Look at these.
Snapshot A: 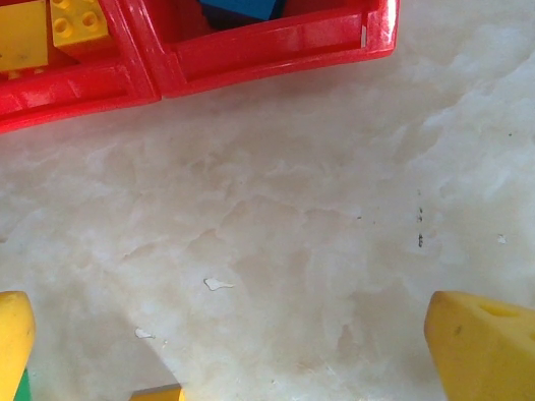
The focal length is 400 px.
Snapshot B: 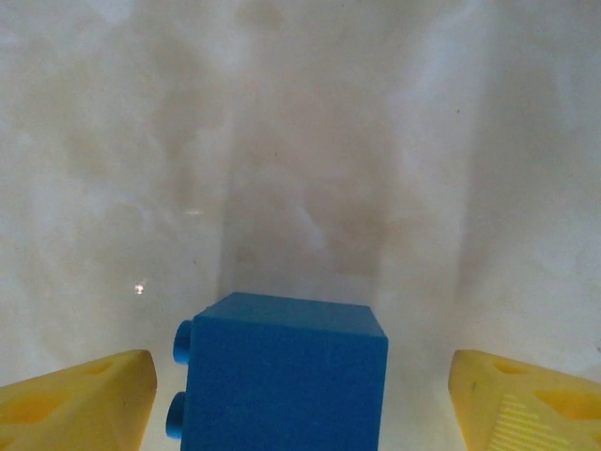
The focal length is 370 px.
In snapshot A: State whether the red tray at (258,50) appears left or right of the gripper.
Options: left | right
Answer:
right
